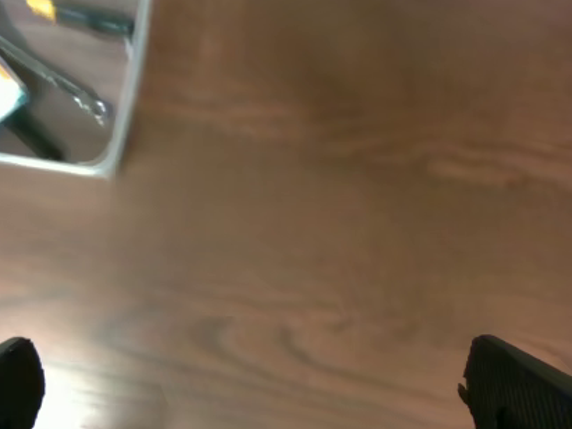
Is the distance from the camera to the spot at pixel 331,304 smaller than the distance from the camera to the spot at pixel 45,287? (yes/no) No.
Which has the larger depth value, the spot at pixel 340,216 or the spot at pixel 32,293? spot at pixel 340,216
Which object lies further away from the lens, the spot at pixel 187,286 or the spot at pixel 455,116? spot at pixel 455,116
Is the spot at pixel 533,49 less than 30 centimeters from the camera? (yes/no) No.
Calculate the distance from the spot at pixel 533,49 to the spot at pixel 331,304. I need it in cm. 37.6
